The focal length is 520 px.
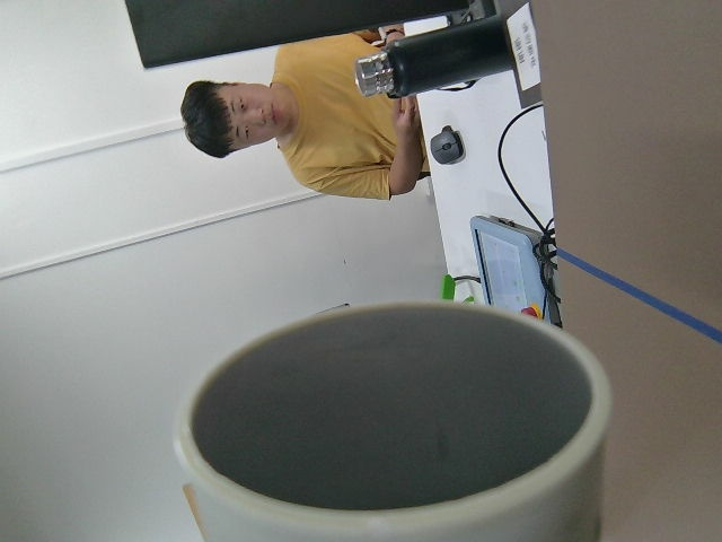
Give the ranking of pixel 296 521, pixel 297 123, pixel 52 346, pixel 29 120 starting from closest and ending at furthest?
pixel 296 521, pixel 297 123, pixel 29 120, pixel 52 346

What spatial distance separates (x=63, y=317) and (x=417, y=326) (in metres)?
2.57

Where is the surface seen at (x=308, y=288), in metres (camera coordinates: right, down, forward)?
(-0.261, 0.093, 2.524)

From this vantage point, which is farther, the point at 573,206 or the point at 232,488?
the point at 573,206

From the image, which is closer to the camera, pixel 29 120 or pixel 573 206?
pixel 573 206

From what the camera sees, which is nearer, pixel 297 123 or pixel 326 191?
pixel 297 123

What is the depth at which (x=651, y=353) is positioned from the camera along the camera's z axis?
1.460ft

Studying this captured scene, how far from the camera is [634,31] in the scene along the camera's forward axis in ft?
1.19

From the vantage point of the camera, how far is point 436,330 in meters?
0.14

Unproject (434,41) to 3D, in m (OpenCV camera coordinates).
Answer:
(0.088, -0.277, 0.633)

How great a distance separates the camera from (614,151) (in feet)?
1.37

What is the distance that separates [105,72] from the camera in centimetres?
208.1

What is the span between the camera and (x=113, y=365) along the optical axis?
2.43 m

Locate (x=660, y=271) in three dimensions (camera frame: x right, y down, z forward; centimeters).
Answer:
(23.2, 0.2, 40.6)

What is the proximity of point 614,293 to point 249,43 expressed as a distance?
39.4 centimetres

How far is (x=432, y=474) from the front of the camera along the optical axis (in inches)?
5.62

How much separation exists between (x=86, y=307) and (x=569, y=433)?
255.0cm

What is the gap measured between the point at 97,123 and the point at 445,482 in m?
2.36

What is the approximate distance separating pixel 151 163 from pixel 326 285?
3.116ft

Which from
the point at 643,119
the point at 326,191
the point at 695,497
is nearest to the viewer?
the point at 643,119

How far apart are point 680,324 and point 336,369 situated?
363 millimetres

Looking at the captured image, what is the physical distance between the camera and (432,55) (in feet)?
2.08

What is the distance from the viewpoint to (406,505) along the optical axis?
0.14 meters
